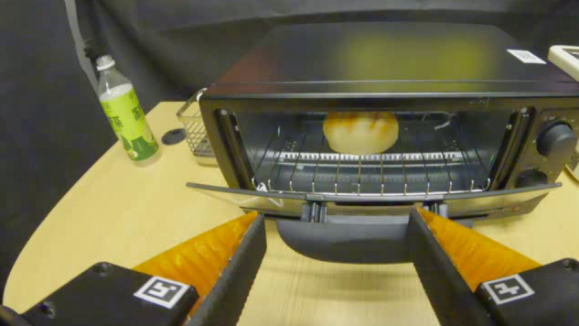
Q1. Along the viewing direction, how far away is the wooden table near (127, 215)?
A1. About 387 mm.

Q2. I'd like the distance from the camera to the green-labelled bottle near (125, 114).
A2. About 406 mm.

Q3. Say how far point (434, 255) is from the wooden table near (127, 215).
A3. About 408 mm.

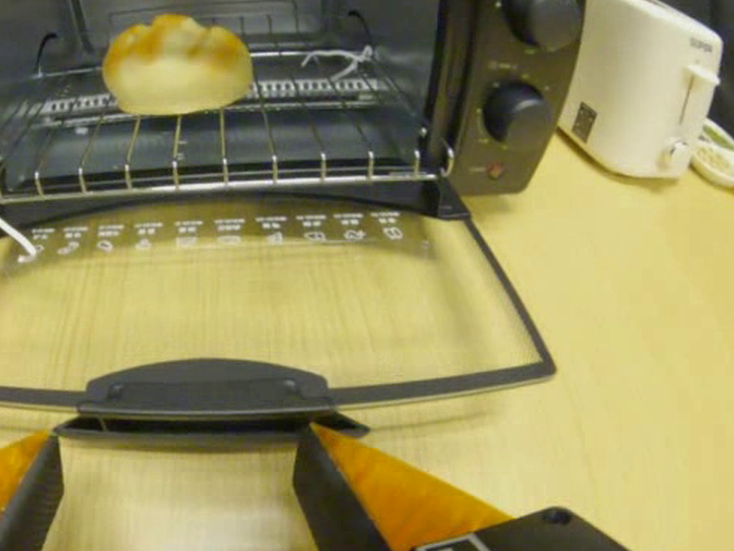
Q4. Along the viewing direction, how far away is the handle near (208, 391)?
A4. About 148 mm.

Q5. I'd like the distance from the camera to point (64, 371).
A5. About 184 mm.

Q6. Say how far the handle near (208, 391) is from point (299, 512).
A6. About 69 mm.

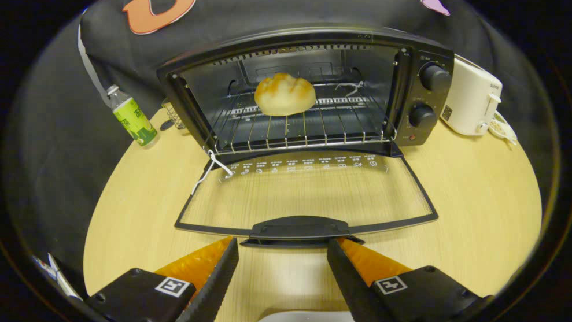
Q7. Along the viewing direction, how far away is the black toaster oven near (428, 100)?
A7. About 164 mm.

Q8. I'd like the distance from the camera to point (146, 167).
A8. About 333 mm.

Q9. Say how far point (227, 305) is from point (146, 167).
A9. About 350 mm.

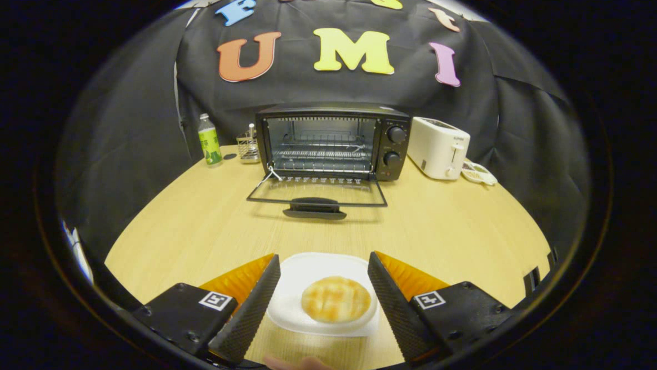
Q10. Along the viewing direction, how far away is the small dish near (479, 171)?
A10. About 481 mm.

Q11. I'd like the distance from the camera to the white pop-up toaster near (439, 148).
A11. About 404 mm.

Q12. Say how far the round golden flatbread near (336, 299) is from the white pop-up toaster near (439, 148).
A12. About 450 mm.

